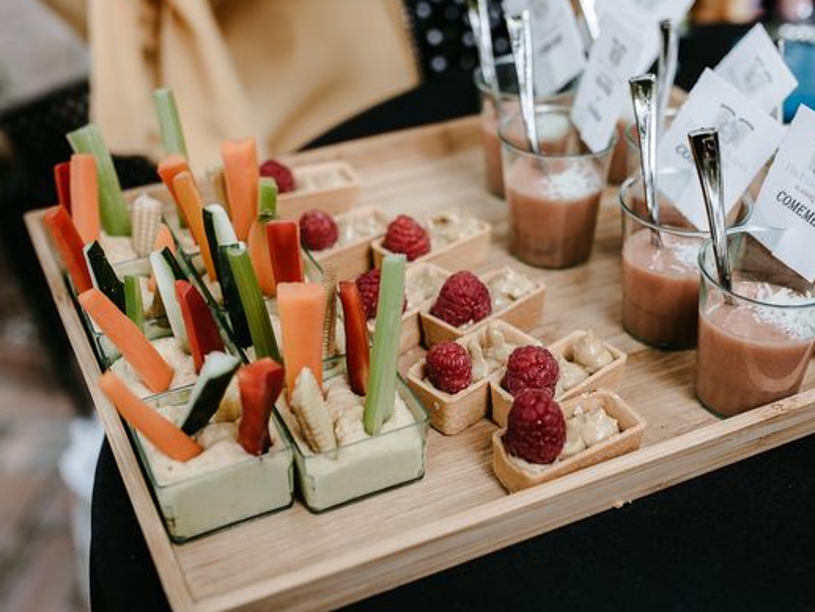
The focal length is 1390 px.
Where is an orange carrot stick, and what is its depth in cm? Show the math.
Position in the image: (301, 328)
Edge pixels: (293, 389), (299, 283)
Size in the image = √((299 − 293)² + (389 − 283)²) = 106 px
Real size ≈ 4.1 cm
Distance = focal length × real size / size in the image = 1390 × 4.1 / 106 = 53.8 cm
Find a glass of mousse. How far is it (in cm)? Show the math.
Position in the image: (757, 326)
Edge pixels: (722, 416), (781, 263)
Size in the image = √((781 − 722)² + (416 − 263)²) = 164 px
Real size ≈ 6.9 cm
Distance = focal length × real size / size in the image = 1390 × 6.9 / 164 = 58.5 cm
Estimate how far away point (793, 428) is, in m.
0.60
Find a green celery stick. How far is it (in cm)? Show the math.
Position in the image: (386, 345)
Edge pixels: (375, 433), (395, 254)
Size in the image = √((395 − 375)² + (433 − 254)²) = 180 px
Real size ≈ 7.1 cm
Distance = focal length × real size / size in the image = 1390 × 7.1 / 180 = 54.8 cm
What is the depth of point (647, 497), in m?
0.57
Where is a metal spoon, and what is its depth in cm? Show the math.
Position in the image: (647, 142)
Edge pixels: (642, 76), (655, 244)
Size in the image = √((655 − 642)² + (244 − 76)²) = 169 px
Real size ≈ 7.5 cm
Distance = focal length × real size / size in the image = 1390 × 7.5 / 169 = 61.7 cm
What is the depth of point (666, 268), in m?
0.64
